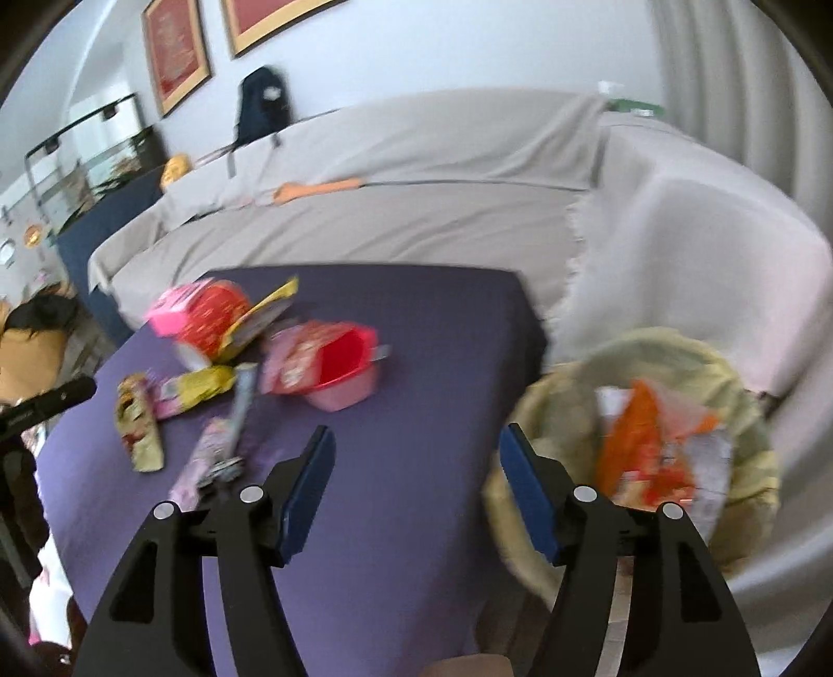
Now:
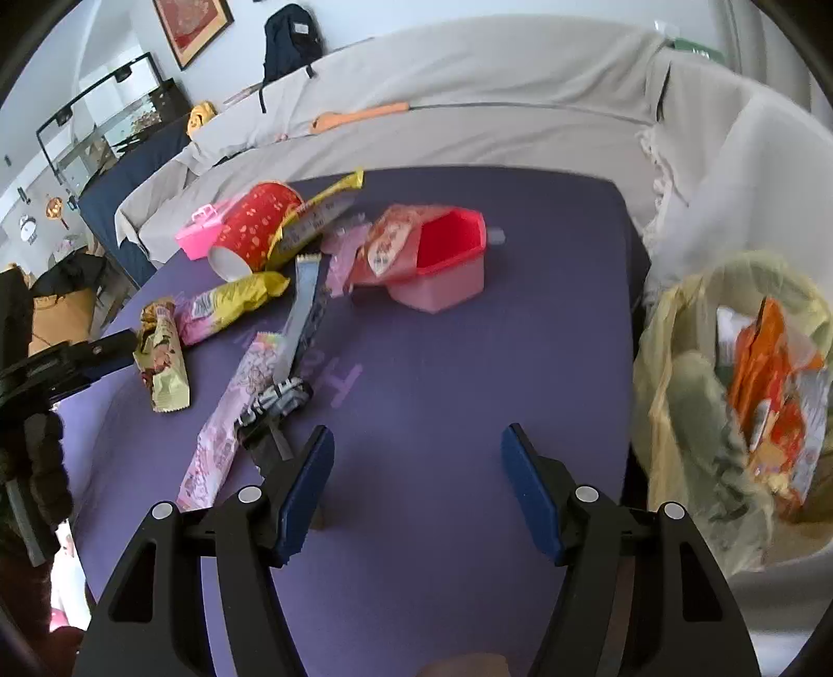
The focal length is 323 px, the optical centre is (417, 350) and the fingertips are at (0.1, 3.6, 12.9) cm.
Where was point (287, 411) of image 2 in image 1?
[231, 479]
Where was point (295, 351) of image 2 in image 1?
[237, 436]
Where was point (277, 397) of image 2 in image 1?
[224, 468]
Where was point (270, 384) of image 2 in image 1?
[221, 459]
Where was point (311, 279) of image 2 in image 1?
[247, 383]
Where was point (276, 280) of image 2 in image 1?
[225, 376]
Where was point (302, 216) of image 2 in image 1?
[246, 322]
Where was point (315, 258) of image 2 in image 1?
[251, 366]
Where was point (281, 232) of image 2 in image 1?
[229, 337]
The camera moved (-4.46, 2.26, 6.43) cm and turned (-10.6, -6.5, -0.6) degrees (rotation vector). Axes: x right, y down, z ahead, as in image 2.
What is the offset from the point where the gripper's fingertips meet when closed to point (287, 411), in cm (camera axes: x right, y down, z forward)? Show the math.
In image 1: (231, 479)
Lens distortion: too large to triangulate
Depth ≈ 14.4 cm
Right of the camera ≈ -6.2 cm
Down from the camera ≈ 3.0 cm
From the fingertips = (right, down, depth) - fingertips = (-6.2, 3.0, 14.4) - (0.1, 3.6, 12.9) = (-6.3, -0.6, 1.5) cm
Is that point where the fingertips would close? no
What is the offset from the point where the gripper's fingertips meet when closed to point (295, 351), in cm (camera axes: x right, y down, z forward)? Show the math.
In image 1: (237, 436)
Lens distortion: too large to triangulate
Depth ≈ 15.8 cm
Right of the camera ≈ -6.2 cm
Down from the camera ≈ 0.1 cm
From the fingertips = (right, down, depth) - fingertips = (-6.2, 0.1, 15.8) - (0.1, 3.6, 12.9) = (-6.3, -3.5, 2.9) cm
Is that point where the fingertips would close? no
